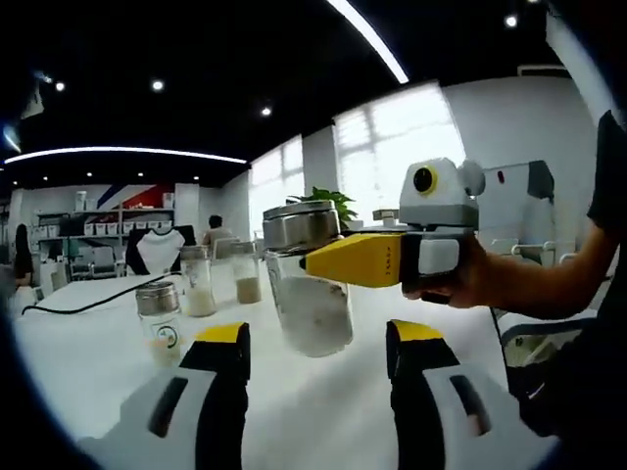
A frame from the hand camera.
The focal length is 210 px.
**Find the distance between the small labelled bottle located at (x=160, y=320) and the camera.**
11.9cm.

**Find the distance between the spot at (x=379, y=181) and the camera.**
243.9cm.

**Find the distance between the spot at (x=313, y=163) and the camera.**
304.0cm.

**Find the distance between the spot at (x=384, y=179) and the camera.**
239.5cm.

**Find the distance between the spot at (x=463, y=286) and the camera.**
15.2cm.

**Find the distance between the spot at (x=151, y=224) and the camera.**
346.3cm.

